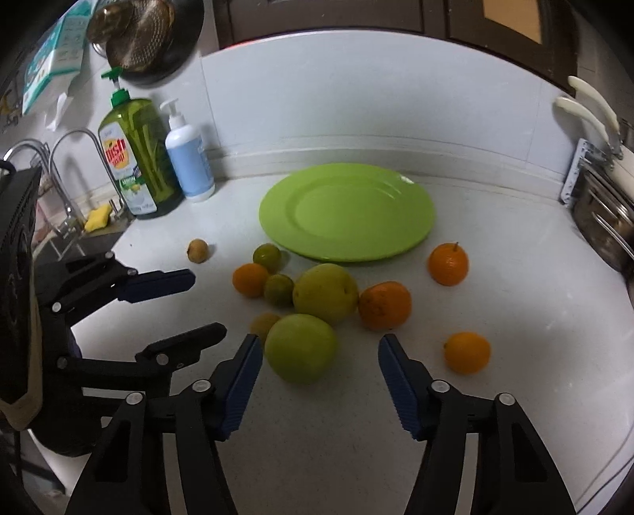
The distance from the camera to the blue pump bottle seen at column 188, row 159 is 0.313m.
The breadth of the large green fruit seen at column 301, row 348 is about 0.046m.
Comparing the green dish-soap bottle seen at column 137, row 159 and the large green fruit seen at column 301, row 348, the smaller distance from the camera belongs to the large green fruit.
